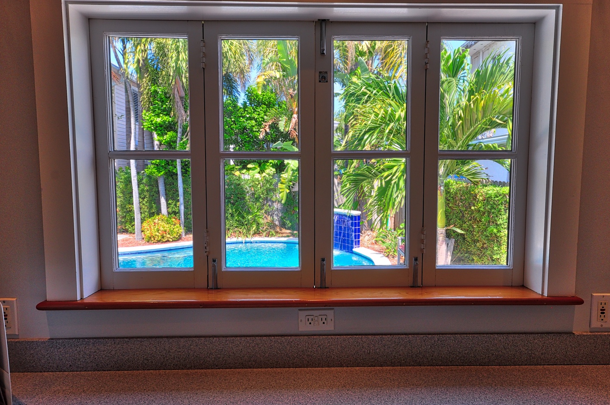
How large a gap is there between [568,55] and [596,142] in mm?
318

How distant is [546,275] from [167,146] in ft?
4.92

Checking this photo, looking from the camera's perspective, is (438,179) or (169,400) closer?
(169,400)

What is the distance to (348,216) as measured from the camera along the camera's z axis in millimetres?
1341

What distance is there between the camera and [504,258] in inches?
52.6

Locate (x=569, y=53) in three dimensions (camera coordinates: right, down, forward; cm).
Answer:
(92, -52, 112)

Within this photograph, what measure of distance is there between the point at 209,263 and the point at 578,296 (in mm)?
1391

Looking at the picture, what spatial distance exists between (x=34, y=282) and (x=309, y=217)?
101 cm

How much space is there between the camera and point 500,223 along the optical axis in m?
1.32

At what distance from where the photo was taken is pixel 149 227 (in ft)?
4.45

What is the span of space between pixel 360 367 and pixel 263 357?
35 cm

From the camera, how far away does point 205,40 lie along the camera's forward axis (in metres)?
1.28

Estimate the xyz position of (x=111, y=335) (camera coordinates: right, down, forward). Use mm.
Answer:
(-691, 474, 1254)

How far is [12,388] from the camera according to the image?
1.16 meters

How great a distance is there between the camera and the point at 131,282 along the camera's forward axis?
4.49ft

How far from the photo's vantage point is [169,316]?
4.08ft

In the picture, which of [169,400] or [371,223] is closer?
[169,400]

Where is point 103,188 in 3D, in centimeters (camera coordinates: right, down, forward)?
(-77, -6, 134)

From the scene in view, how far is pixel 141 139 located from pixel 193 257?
0.50m

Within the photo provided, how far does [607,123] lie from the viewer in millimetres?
1138

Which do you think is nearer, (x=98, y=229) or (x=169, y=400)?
(x=169, y=400)
